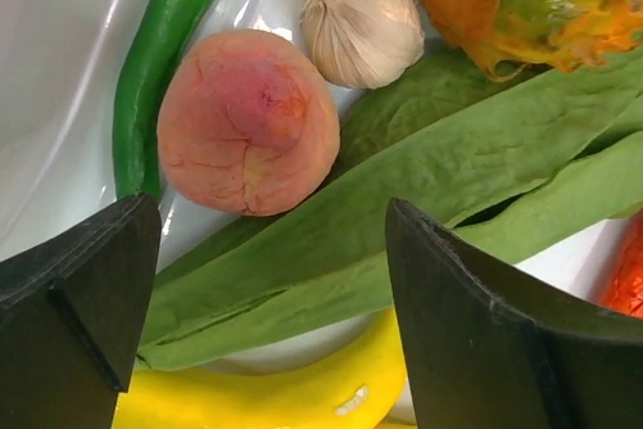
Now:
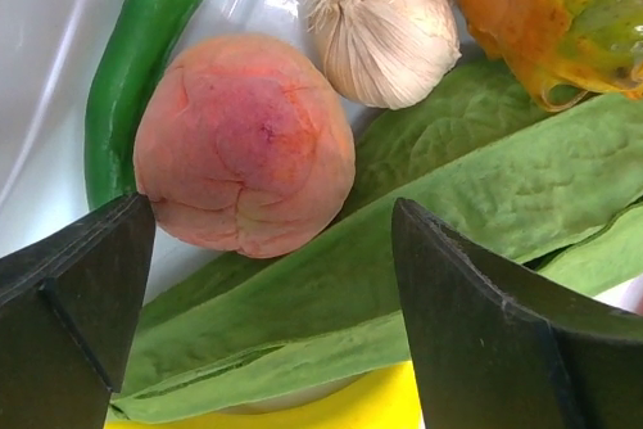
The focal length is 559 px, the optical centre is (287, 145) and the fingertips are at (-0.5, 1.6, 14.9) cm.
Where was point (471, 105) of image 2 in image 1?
[437, 87]
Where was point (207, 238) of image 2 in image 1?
[218, 195]
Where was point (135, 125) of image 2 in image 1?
[156, 106]
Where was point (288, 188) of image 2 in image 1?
[284, 144]
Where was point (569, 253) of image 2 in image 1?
[520, 202]
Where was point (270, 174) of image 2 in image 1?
[270, 132]
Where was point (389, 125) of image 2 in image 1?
[369, 106]
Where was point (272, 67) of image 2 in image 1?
[270, 51]
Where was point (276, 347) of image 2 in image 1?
[279, 291]
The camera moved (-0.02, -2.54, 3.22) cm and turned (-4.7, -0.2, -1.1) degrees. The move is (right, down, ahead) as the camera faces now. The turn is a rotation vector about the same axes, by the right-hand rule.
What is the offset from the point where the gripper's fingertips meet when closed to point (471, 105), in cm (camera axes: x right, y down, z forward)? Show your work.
Same point in image 1: (437, 87)
Lens distortion: small
Corrected for the turn = (437, 87) rotated by (4.7, 0.2, 1.1) degrees = (442, 43)
Parallax in y = 43 - 105 = -62 px
Pixels from centre = 43 - 145 = -102 px
Depth = (focal length · move down - pixels from centre · move ahead) / parallax = (559 · (-2.54) - (-102) · 3.22) / (-62) = (-1419.86 - (-328.44)) / (-62) = -1091.42 / (-62) = 17.6 cm
Right of the camera = (x - centre x) · depth / focal length = (471 - 287) · 17.6 / 559 = 5.8 cm
Down from the camera = (y - centre y) · depth / focal length = (105 - 145) · 17.6 / 559 = -1.3 cm
Offset = (right, down, depth) - fingertips = (5.8, -1.3, 17.6) - (-0.5, 1.6, 14.9) = (6.3, -2.9, 2.7) cm
If I closed now, would that point be between the fingertips? no
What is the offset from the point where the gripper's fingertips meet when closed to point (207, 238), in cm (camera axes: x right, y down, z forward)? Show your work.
Same point in image 1: (218, 195)
Lens distortion: small
Corrected for the turn = (218, 195) rotated by (4.7, 0.2, 1.1) degrees = (220, 148)
Parallax in y = 148 - 238 = -90 px
Pixels from centre = 148 - 145 = 3 px
Depth = (focal length · move down - pixels from centre · move ahead) / parallax = (559 · (-2.54) - 3 · 3.22) / (-90) = (-1419.86 - 9.66) / (-90) = -1429.52 / (-90) = 15.9 cm
Right of the camera = (x - centre x) · depth / focal length = (207 - 287) · 15.9 / 559 = -2.3 cm
Down from the camera = (y - centre y) · depth / focal length = (238 - 145) · 15.9 / 559 = 2.6 cm
Offset = (right, down, depth) - fingertips = (-2.3, 2.6, 15.9) - (-0.5, 1.6, 14.9) = (-1.8, 1.0, 1.0) cm
If I closed now, would that point be between the fingertips? maybe
